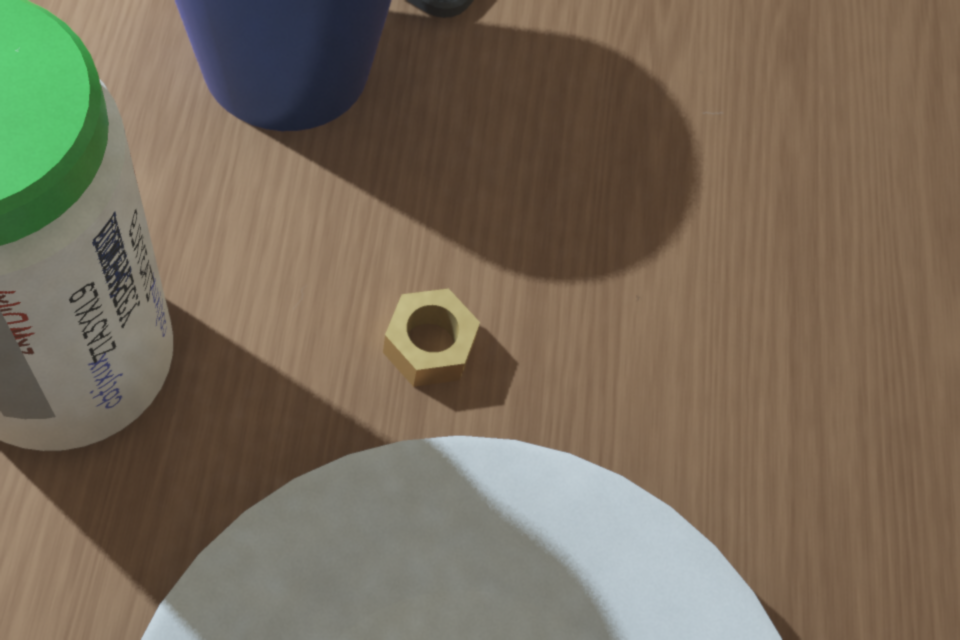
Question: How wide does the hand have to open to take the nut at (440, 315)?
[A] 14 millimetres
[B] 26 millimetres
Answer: [B]

